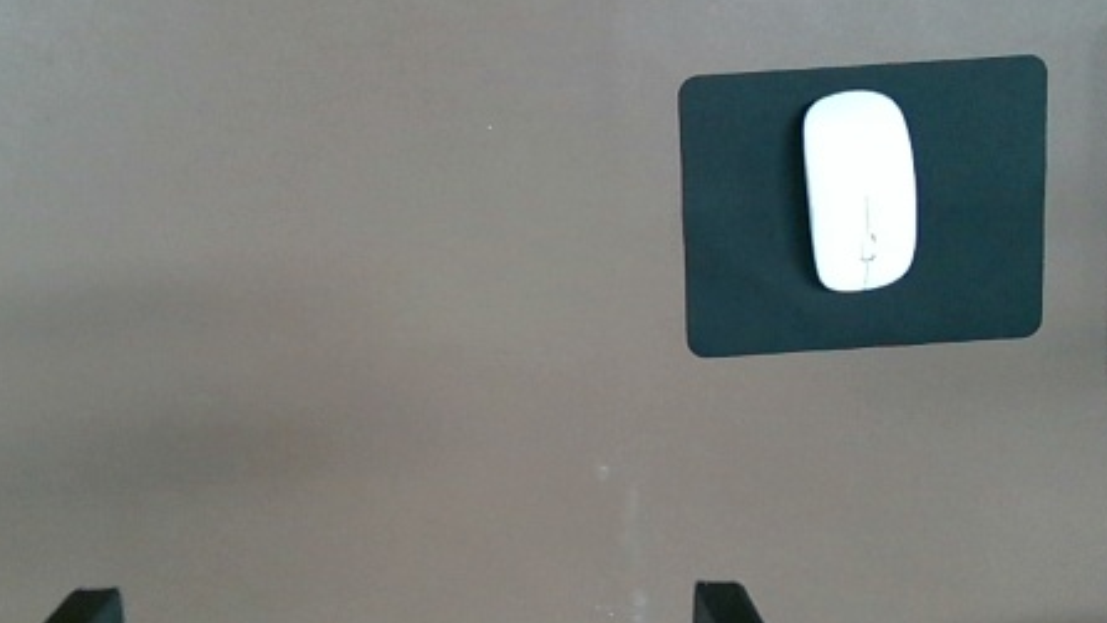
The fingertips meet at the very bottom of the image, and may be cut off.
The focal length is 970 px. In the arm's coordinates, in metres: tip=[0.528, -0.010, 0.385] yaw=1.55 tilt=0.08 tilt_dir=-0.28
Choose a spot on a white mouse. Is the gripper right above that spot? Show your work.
White mouse: pixel (855, 130)
Spot straight below the gripper: (470, 236)
Error right in the picture ≈ 0.213 m
Error up in the picture ≈ 0.057 m
Picture right, in the arm's axes = (cos(yaw), sin(yaw)) = (cos(1.55), sin(1.55)) = (0.021, 1.000)
Picture up, in the arm's axes = (-sin(yaw), cos(yaw)) = (-1.000, 0.021)
Move = error right × picture right + error up × picture up = 0.213 × (0.021, 1.000) + 0.057 × (-1.000, 0.021) = (-0.053, 0.214) m
Target = tip + move = (0.528, -0.010) + (-0.053, 0.214) = (0.475, 0.204) m
Length of the move = √((-0.053)² + 0.214²) = 0.220 m
Lined up (within 0.02 m)? 0.220 ≥ 0.02, so no
